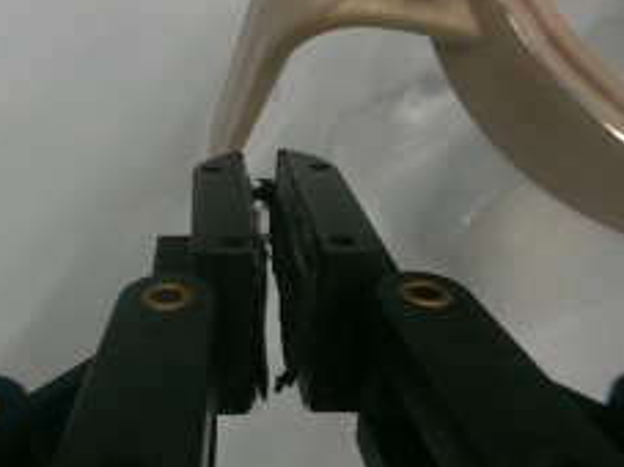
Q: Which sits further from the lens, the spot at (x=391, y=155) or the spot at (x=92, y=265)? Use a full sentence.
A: Of the spot at (x=92, y=265) and the spot at (x=391, y=155), the more distant from the viewpoint is the spot at (x=391, y=155).
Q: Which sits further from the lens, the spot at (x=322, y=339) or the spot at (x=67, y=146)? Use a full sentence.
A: Of the spot at (x=67, y=146) and the spot at (x=322, y=339), the more distant from the viewpoint is the spot at (x=67, y=146).
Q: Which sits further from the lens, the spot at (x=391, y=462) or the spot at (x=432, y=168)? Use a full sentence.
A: Of the spot at (x=432, y=168) and the spot at (x=391, y=462), the more distant from the viewpoint is the spot at (x=432, y=168).
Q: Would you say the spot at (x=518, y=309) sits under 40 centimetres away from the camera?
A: yep
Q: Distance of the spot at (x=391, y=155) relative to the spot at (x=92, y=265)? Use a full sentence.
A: The direct distance between the spot at (x=92, y=265) and the spot at (x=391, y=155) works out to 9.1 centimetres.
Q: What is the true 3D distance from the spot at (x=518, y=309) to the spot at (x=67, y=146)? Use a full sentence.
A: The distance from the spot at (x=518, y=309) to the spot at (x=67, y=146) is 13.1 centimetres.
